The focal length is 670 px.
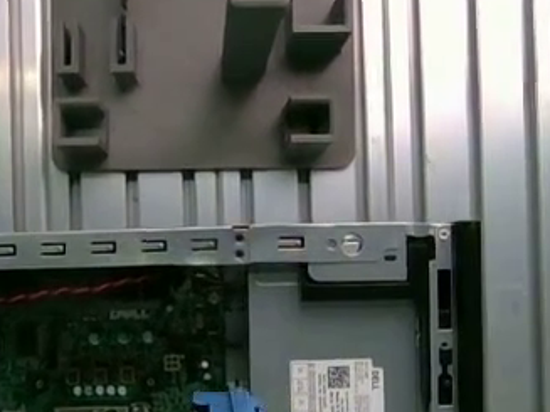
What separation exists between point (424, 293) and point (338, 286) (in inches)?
1.49

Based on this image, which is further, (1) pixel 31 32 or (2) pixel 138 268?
(1) pixel 31 32

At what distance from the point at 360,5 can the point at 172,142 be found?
0.163 m

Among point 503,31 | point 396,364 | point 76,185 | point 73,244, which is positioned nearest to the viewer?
point 73,244

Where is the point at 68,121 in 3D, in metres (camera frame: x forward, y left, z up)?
(0.428, 0.135, 0.055)

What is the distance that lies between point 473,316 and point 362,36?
25.2 cm

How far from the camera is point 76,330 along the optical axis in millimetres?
426

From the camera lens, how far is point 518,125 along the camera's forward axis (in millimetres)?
491

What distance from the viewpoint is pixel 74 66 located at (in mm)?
434

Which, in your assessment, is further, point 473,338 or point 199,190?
point 199,190

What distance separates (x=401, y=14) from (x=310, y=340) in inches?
10.97

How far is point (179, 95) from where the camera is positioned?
461 mm

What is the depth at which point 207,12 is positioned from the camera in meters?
0.468

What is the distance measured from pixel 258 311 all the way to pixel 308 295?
0.024 m

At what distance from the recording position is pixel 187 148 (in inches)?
18.05

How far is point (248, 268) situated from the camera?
0.994ft

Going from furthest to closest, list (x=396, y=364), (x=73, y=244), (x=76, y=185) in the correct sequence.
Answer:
1. (x=76, y=185)
2. (x=396, y=364)
3. (x=73, y=244)

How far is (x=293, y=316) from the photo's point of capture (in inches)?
11.95

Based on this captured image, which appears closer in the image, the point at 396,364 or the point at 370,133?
the point at 396,364

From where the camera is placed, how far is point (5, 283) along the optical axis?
0.288 metres

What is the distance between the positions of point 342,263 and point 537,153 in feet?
0.834

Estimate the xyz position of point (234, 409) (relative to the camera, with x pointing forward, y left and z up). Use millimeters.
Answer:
(208, 13, -65)

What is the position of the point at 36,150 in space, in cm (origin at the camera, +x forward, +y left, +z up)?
(45.4, 16.6, 3.9)
